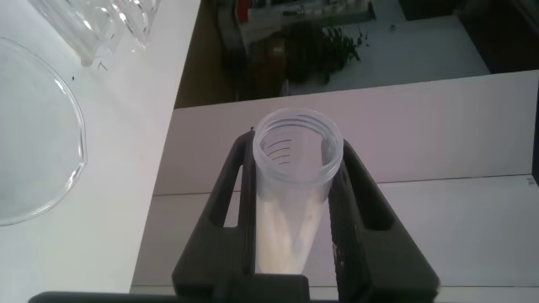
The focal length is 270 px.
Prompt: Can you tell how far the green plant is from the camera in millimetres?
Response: About 3816 millimetres

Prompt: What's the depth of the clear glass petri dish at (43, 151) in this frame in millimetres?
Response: About 230 millimetres

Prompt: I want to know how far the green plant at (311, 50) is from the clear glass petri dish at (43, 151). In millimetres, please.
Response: About 3955 millimetres

